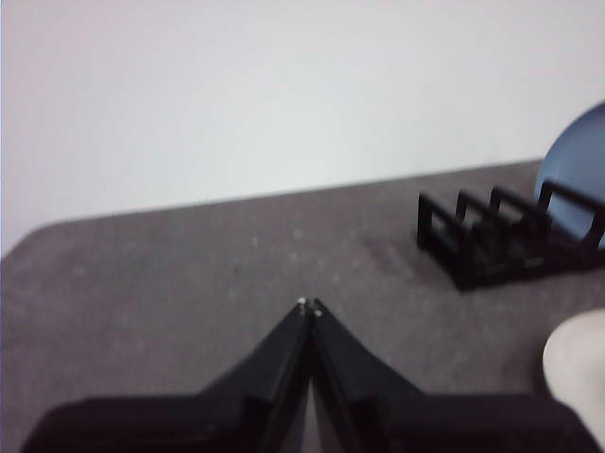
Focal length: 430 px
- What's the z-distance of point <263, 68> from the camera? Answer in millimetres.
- Roughly 712mm.
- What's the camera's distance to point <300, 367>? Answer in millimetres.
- Roughly 101mm.
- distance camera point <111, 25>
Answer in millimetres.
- Roughly 647mm.
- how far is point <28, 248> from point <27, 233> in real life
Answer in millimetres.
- Roughly 104mm.
